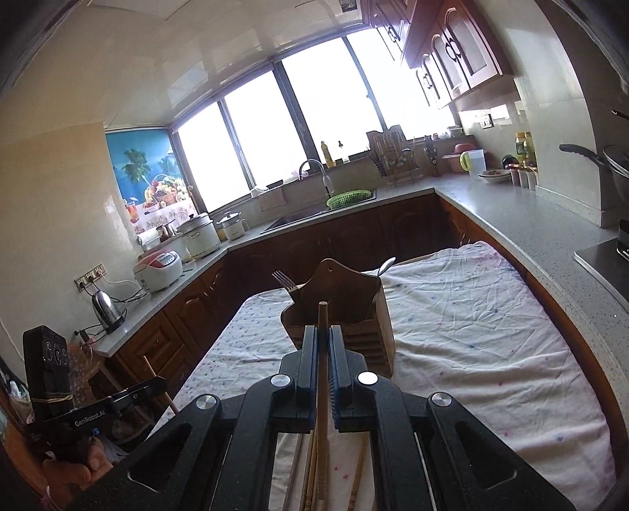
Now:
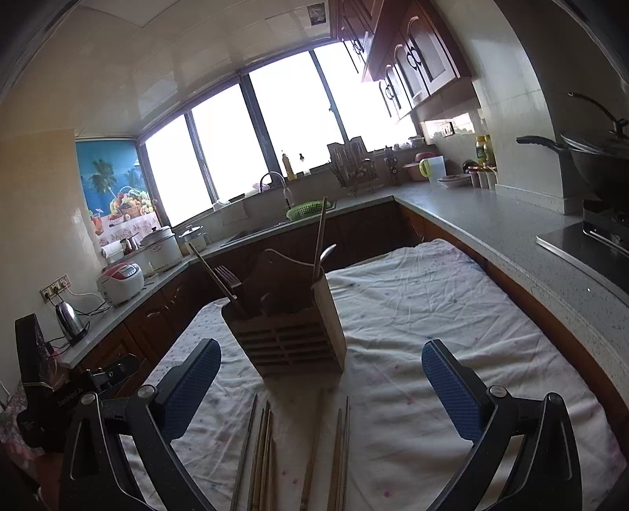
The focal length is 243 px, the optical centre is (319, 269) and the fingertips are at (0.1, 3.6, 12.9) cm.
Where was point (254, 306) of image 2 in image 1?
[312, 312]
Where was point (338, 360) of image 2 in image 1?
[389, 365]
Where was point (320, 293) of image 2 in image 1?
[379, 304]
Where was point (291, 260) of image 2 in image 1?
[351, 270]
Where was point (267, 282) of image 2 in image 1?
[326, 289]
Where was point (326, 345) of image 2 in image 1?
[381, 352]
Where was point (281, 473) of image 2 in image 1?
[333, 468]
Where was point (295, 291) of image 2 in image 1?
[354, 300]
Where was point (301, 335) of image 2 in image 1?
[358, 343]
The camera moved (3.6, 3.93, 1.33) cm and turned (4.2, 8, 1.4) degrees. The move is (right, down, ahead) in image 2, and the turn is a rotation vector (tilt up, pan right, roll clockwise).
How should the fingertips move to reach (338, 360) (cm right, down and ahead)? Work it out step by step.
In image 1: (389, 365)
Lens distortion: too large to triangulate
Depth by eye ≈ 31.8 cm
Right of the camera ≈ 2.6 cm
Down from the camera ≈ 12.5 cm
From the fingertips = (right, down, depth) - fingertips = (2.6, 12.5, 31.8) - (0.1, 3.6, 12.9) = (2.5, 8.9, 18.9) cm
Between the fingers? no
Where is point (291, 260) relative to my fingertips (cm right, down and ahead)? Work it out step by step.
In image 1: (351, 270)
Lens distortion: small
Corrected for the turn = (351, 270) rotated by (-4.2, -8, -1.4) degrees = (317, 287)
Parallax in y = 287 - 260 = 27 px
Pixels from centre = 287 - 269 = 18 px
Depth = (focal length × move down - pixels from centre × move ahead) / parallax = (243 × 3.93 - 18 × 1.33) / 27 = (954.99 - 23.94) / 27 = 931.05 / 27 = 34.5 cm
Right of the camera = (x - centre x) × depth / focal length = (291 - 319) × 34.5 / 243 = -4.0 cm
Down from the camera = (y - centre y) × depth / focal length = (260 - 269) × 34.5 / 243 = -1.3 cm
From the fingertips = (right, down, depth) - fingertips = (-4.0, -1.3, 34.5) - (0.1, 3.6, 12.9) = (-4.1, -4.9, 21.6) cm
Between the fingers? no
